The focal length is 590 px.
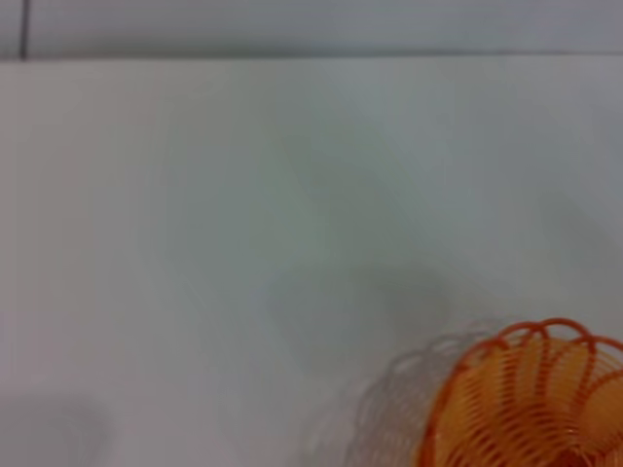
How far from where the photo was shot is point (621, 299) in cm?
41.1

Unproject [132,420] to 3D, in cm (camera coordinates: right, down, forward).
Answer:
(-6.7, 7.2, 23.1)

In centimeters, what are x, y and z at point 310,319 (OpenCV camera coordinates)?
(0.2, 4.1, 29.2)

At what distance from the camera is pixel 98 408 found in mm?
228

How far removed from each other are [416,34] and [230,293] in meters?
0.265

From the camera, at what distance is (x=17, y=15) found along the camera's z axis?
1.004 feet

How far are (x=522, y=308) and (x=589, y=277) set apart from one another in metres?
0.079

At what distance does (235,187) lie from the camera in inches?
12.46

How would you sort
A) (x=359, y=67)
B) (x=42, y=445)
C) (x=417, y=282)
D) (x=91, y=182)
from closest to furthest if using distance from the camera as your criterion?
(x=42, y=445), (x=91, y=182), (x=417, y=282), (x=359, y=67)

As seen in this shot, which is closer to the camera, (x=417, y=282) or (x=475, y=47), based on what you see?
(x=417, y=282)

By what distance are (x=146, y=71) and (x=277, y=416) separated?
0.202m

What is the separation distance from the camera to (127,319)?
0.827 feet

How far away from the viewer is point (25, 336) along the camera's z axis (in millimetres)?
231

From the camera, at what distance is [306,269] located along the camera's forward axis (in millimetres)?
308

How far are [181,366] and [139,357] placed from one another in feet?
0.058

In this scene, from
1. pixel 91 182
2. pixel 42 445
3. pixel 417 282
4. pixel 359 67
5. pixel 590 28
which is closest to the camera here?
pixel 42 445

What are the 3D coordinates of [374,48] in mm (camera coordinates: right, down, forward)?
(50, -136, 431)

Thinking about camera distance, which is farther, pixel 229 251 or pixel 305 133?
pixel 305 133

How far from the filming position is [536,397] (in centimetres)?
29.7

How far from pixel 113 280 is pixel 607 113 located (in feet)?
1.608

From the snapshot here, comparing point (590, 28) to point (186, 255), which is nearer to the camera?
point (186, 255)

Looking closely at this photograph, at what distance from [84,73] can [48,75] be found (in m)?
0.018

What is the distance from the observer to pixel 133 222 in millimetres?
279
